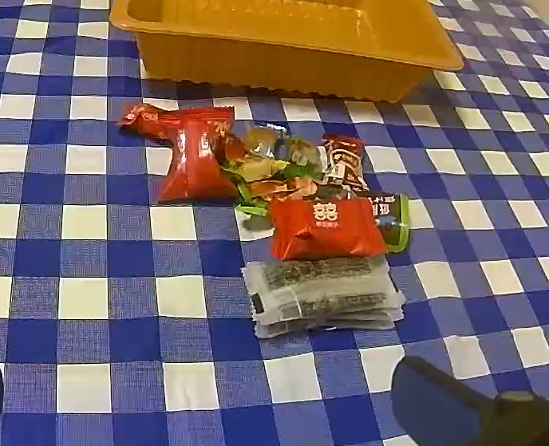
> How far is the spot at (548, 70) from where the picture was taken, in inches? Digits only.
24.3
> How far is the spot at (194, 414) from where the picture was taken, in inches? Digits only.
11.4
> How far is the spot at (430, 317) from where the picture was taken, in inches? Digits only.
14.1
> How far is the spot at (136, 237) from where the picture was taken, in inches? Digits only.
14.1
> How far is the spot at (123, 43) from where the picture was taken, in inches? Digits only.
19.3
